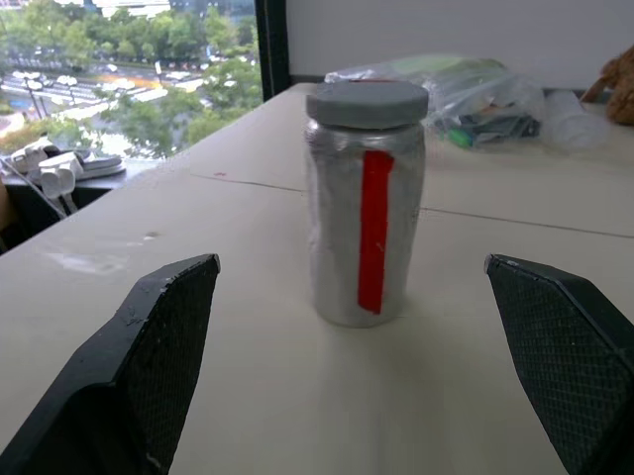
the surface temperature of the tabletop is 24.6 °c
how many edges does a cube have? 12 edges
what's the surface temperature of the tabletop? the tabletop's surface temperature is 24.6 °c.
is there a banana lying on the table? no, there isn't
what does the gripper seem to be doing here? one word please grasping
Estimate the camera's range to the jar located at (366, 203). Use cm. Round it. Digits only. 16
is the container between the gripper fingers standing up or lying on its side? it's standing upright on the table.
